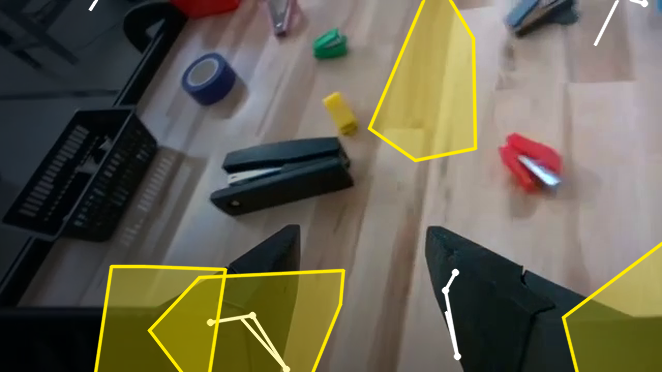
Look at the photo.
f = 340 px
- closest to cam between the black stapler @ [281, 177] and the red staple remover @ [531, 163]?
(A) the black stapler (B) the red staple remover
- B
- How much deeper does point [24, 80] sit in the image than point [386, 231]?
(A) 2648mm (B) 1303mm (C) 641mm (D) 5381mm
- A
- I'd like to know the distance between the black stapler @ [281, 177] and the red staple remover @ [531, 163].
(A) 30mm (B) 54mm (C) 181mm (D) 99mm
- C
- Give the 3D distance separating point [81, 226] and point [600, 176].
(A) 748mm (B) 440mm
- B
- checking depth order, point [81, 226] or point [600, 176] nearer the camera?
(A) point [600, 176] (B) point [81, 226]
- A
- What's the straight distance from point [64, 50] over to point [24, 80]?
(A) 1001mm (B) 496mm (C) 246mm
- B
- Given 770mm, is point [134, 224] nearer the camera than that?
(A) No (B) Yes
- B
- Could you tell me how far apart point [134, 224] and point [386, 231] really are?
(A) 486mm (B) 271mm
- B
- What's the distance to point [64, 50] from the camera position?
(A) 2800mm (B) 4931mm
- A
